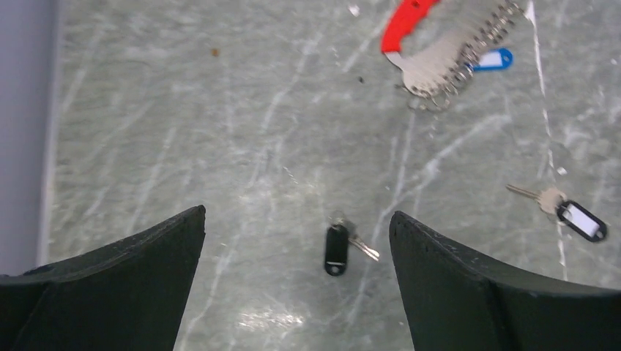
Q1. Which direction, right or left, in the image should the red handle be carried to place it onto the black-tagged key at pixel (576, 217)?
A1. Right.

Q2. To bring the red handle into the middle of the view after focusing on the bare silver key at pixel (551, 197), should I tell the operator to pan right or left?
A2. Left.

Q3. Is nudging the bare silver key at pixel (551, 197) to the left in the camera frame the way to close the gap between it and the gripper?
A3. Yes.

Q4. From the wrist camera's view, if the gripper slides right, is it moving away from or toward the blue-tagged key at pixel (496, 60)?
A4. Toward.

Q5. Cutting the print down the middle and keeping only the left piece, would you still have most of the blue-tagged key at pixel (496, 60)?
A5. No.

